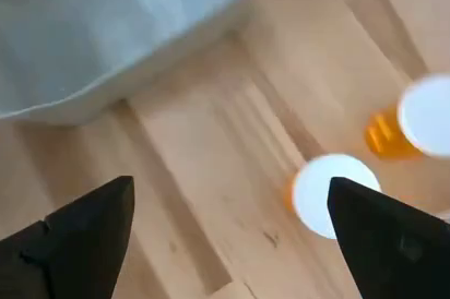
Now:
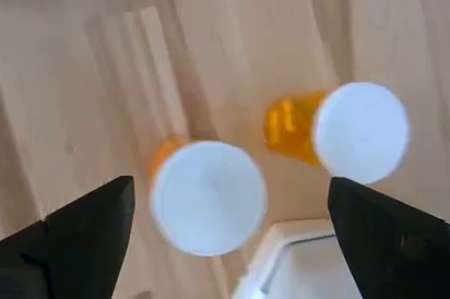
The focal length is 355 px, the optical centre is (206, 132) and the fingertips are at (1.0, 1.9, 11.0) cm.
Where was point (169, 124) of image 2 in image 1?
[291, 162]
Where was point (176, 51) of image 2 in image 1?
[280, 110]
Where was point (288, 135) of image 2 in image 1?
[389, 142]
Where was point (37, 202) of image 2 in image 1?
[214, 245]
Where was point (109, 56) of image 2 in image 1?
[234, 128]
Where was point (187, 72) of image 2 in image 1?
[292, 122]
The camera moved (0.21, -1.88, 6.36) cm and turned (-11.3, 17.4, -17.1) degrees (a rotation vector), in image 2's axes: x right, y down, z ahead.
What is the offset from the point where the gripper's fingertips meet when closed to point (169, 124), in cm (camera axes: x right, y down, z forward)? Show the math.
Match in image 1: (291, 162)
Lens distortion: small
With the camera's turn undone = (291, 162) rotated by (11.3, -17.4, 17.1) degrees = (181, 100)
Parallax in y = 100 - 124 = -24 px
Pixels from centre = 100 - 132 = -32 px
Depth = (focal length × move down - pixels from centre × move ahead) / parallax = (355 × (-1.88) - (-32) × 6.36) / (-24) = (-667.4 - (-203.52)) / (-24) = -463.88 / (-24) = 19.3 cm
Right of the camera = (x - centre x) × depth / focal length = (169 - 206) × 19.3 / 355 = -2.0 cm
Down from the camera = (y - centre y) × depth / focal length = (124 - 132) × 19.3 / 355 = -0.4 cm
Offset = (right, down, depth) - fingertips = (-2.0, -0.4, 19.3) - (1.0, 1.9, 11.0) = (-3.0, -2.3, 8.3) cm
Between the fingers? no
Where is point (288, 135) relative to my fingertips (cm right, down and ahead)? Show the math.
Match in image 1: (389, 142)
Lens distortion: small
With the camera's turn undone = (389, 142) rotated by (11.3, -17.4, 17.1) degrees = (269, 108)
Parallax in y = 108 - 135 = -27 px
Pixels from centre = 108 - 132 = -24 px
Depth = (focal length × move down - pixels from centre × move ahead) / parallax = (355 × (-1.88) - (-24) × 6.36) / (-27) = (-667.4 - (-152.64)) / (-27) = -514.76 / (-27) = 19.1 cm
Right of the camera = (x - centre x) × depth / focal length = (288 - 206) × 19.1 / 355 = 4.4 cm
Down from the camera = (y - centre y) × depth / focal length = (135 - 132) × 19.1 / 355 = 0.2 cm
Offset = (right, down, depth) - fingertips = (4.4, 0.2, 19.1) - (1.0, 1.9, 11.0) = (3.4, -1.7, 8.1) cm
Between the fingers? no
